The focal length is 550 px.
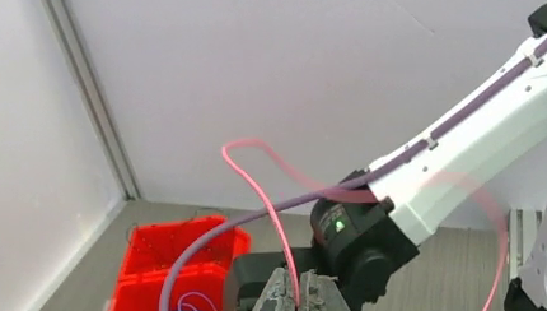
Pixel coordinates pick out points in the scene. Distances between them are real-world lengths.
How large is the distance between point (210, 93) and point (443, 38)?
0.392 m

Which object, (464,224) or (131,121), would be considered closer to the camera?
(464,224)

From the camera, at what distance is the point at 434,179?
40.1 centimetres

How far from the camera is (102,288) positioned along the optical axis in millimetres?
897

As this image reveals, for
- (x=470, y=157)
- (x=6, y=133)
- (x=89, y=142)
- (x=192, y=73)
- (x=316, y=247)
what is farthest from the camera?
(x=89, y=142)

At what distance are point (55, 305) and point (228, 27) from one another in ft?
1.696

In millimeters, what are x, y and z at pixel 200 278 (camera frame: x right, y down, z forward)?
(-102, 175, 774)

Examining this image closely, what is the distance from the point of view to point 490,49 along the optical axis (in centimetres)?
75.6

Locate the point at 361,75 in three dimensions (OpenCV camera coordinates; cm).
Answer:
(13.6, -11.9, 84.2)

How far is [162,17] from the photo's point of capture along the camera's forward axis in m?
0.905

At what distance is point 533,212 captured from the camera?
87.5 cm

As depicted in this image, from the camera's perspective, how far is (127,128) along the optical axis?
1.059 meters

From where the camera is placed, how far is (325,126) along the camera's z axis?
0.914 meters

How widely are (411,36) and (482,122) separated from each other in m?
0.413

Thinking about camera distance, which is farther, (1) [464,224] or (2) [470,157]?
(1) [464,224]

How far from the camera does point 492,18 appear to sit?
733 mm

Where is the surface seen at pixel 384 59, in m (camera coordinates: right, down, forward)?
(0.165, -0.140, 0.817)

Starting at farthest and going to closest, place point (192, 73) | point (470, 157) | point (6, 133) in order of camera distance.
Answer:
point (192, 73), point (6, 133), point (470, 157)

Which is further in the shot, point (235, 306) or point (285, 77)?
point (285, 77)

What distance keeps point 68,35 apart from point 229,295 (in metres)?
0.681

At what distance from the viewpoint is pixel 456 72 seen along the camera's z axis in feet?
2.587

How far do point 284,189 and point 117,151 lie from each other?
13.11 inches

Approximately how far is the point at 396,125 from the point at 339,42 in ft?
0.518
